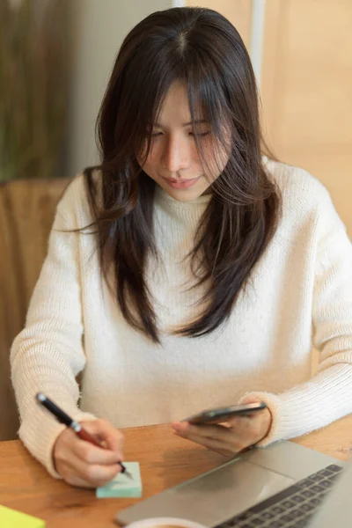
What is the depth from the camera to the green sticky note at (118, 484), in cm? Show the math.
Edge pixels: (95, 491), (142, 491)
True span across the view ≈ 4.9 cm
Span in pixels = 142 - 95 = 47 px
Focal length ≈ 1280 px
Depth = focal length · true span / span in pixels = 1280 · 4.9 / 47 = 133.4 cm
